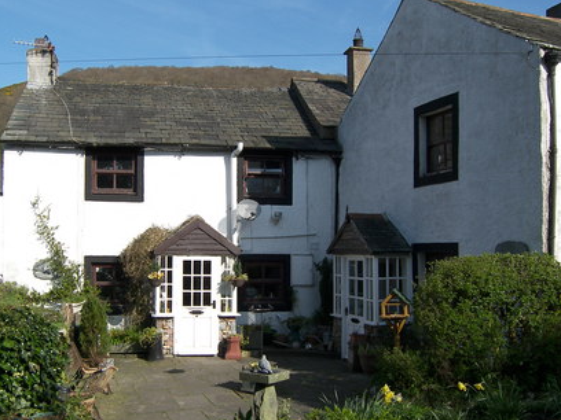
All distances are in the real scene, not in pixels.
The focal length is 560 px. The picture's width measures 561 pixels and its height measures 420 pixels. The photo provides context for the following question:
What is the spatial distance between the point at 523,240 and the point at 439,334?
9.71ft

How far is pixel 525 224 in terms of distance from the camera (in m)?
9.87

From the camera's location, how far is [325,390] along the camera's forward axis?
9.88 meters

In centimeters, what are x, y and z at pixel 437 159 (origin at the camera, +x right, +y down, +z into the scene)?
(339, -107, 1245)

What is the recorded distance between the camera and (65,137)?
14.1 metres

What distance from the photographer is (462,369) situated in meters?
7.92

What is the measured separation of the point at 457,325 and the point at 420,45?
23.7 feet

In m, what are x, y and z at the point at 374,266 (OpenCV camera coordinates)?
(2.06, 1.27, 12.41)

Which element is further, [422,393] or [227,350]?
[227,350]

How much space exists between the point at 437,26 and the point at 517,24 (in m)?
1.52

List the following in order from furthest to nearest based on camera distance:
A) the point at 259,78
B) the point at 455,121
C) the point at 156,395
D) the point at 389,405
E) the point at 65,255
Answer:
the point at 259,78, the point at 65,255, the point at 455,121, the point at 156,395, the point at 389,405

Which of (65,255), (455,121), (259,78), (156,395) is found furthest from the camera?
(259,78)

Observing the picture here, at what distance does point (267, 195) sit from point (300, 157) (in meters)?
1.43

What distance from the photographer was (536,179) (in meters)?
9.73

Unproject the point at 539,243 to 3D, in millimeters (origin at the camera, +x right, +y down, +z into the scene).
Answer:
(4271, 572, 9579)

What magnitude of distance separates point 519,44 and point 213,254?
7.76 metres

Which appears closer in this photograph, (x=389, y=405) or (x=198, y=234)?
(x=389, y=405)

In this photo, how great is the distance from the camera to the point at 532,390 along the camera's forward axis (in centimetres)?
819

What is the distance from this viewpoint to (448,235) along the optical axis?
1155 centimetres

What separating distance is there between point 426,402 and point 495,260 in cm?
258

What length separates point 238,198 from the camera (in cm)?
1528

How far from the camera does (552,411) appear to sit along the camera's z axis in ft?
23.1
